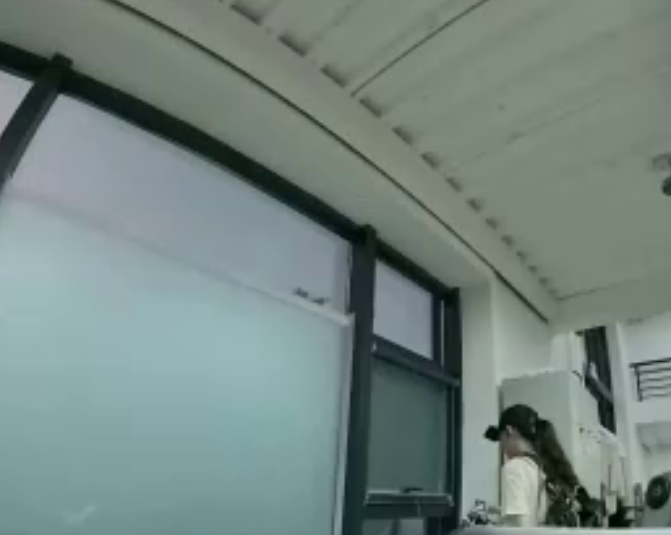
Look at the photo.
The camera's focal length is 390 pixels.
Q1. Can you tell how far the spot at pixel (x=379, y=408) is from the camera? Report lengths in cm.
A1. 193.3

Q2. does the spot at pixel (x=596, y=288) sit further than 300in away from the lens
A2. No.

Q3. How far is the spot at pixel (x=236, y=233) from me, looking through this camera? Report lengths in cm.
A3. 174.5

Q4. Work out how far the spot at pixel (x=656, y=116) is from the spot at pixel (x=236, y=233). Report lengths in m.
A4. 2.092

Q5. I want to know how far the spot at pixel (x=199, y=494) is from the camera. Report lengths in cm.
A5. 120.0

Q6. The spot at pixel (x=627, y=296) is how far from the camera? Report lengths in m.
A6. 2.929

